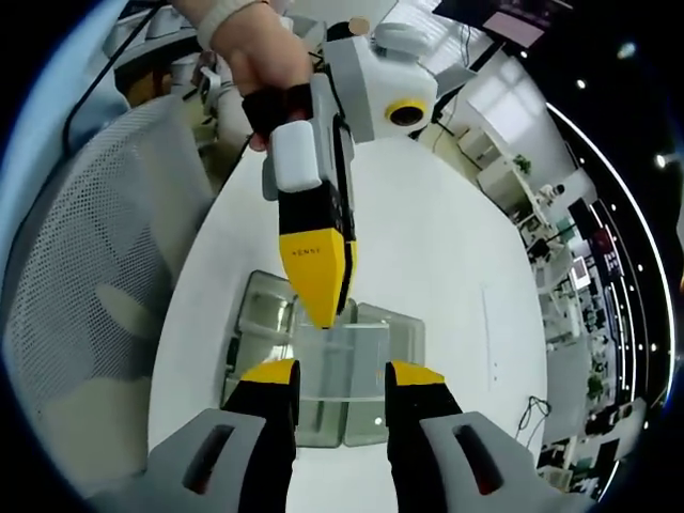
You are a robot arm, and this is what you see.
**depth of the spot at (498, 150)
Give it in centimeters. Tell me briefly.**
Maybe 291.3 centimeters.

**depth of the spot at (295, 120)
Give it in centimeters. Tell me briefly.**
Maybe 9.7 centimeters.

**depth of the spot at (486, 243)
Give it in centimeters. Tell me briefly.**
Maybe 60.5 centimeters.

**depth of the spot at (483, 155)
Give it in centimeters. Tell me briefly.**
Maybe 357.0 centimeters.

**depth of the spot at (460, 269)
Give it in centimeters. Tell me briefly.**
Maybe 45.8 centimeters.

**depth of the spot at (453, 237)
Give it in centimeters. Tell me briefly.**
Maybe 50.3 centimeters.

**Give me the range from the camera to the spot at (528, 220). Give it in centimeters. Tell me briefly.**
I'd estimate 283.7 centimeters.

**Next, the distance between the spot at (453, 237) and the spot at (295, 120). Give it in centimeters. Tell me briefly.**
About 50.1 centimeters, straight-line.

